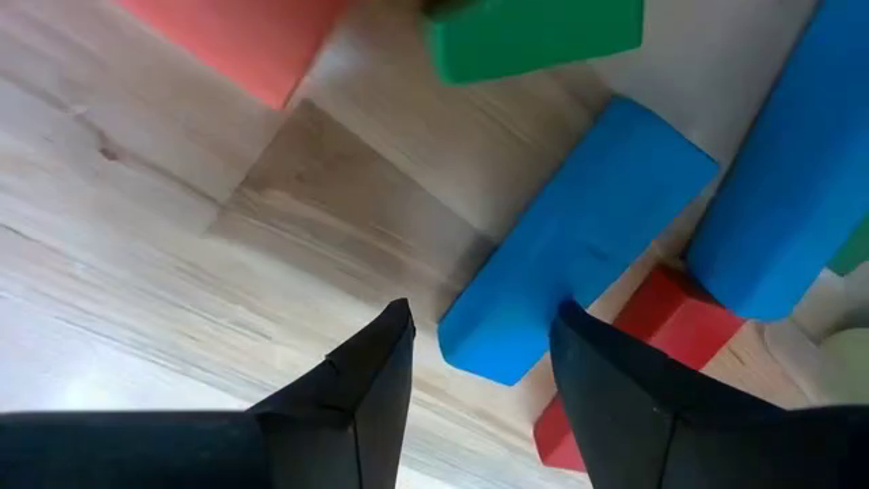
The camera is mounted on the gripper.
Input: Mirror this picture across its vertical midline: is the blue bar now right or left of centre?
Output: left
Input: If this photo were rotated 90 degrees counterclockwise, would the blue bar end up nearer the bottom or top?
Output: top
